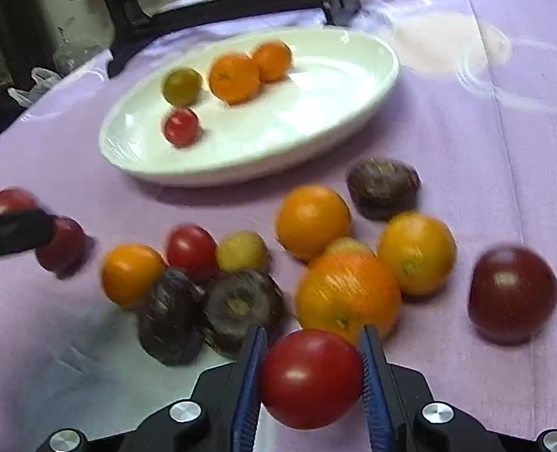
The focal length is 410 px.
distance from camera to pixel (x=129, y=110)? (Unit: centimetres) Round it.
~37 cm
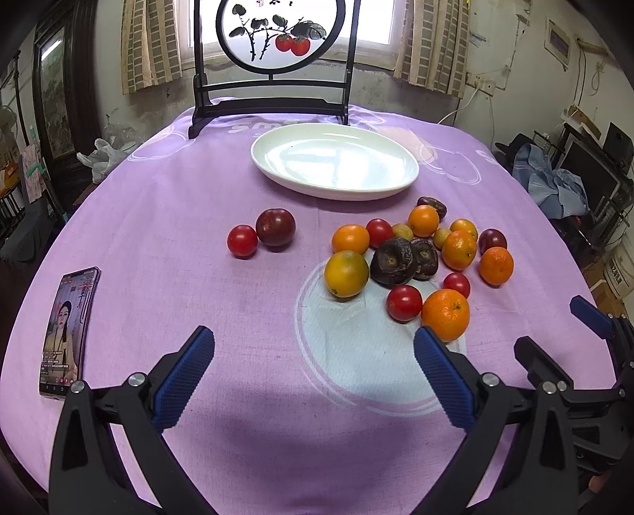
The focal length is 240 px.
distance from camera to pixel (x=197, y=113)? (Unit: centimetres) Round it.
~44 cm
